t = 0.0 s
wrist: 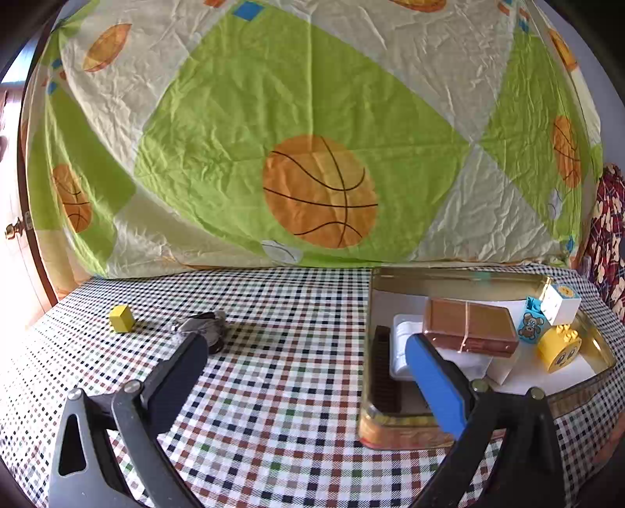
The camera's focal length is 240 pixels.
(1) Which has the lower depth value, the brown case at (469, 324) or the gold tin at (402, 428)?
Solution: The gold tin
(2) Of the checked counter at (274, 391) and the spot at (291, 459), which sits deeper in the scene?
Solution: The checked counter at (274, 391)
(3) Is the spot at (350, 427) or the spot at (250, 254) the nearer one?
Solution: The spot at (350, 427)
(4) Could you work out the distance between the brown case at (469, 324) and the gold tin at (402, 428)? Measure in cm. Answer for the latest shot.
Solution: 8.2 centimetres
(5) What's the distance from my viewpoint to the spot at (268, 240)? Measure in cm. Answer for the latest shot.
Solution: 35.2 centimetres
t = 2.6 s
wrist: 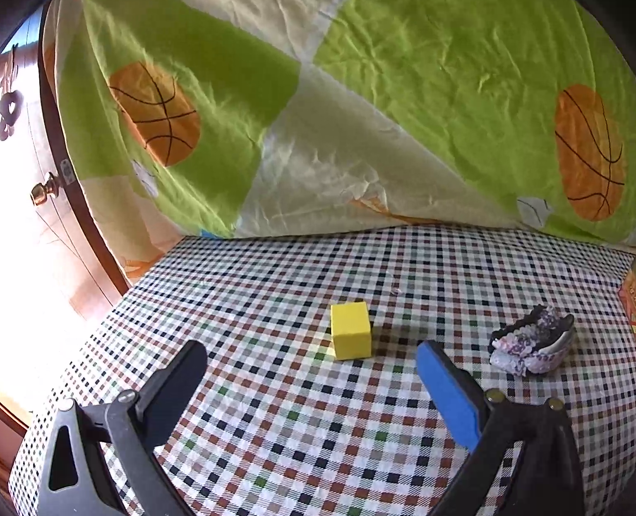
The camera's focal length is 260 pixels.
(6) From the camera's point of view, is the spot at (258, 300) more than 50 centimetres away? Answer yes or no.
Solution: No
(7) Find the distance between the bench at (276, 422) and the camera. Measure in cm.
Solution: 13.1 centimetres
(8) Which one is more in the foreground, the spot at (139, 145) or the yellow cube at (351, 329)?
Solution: The yellow cube at (351, 329)
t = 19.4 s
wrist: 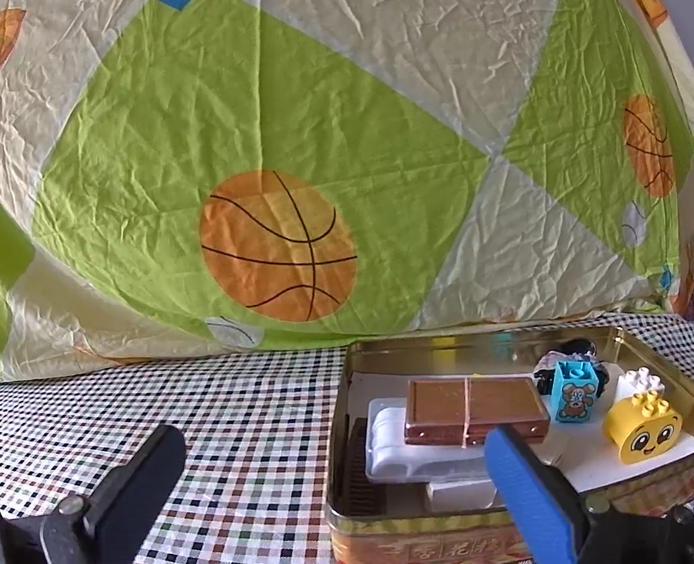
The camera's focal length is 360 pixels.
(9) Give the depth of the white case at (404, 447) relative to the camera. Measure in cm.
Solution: 17.2 centimetres
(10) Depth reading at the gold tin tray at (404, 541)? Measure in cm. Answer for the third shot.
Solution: 12.8 centimetres
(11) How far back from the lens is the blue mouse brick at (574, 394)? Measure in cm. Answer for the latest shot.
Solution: 22.4 centimetres
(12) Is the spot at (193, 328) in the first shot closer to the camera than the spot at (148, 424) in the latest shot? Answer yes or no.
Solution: Yes
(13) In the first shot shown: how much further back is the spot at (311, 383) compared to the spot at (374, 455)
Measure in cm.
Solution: 6.9 centimetres
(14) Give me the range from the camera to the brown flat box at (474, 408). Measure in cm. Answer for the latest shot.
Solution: 16.5 centimetres
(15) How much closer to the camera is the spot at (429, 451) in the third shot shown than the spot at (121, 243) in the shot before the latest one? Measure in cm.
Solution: 18.9 centimetres
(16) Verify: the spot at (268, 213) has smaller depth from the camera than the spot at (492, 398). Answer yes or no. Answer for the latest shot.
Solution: No
